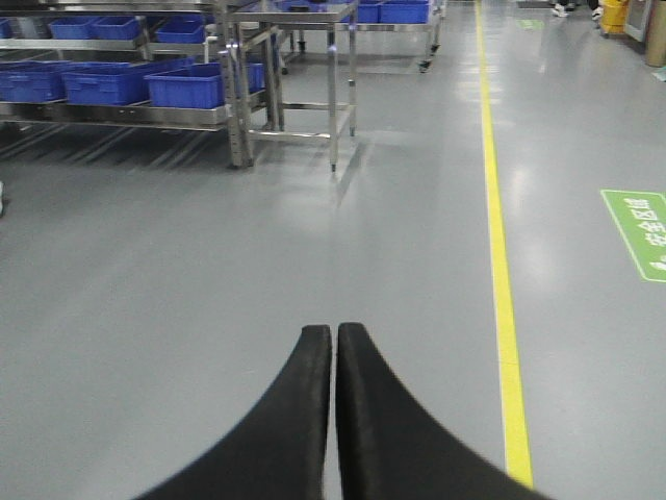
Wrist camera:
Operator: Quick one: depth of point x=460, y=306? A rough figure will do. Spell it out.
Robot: One hundred seventy-one centimetres
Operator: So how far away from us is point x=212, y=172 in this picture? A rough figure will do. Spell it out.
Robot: Two hundred seventy-eight centimetres
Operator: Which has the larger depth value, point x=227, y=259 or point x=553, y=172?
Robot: Point x=553, y=172
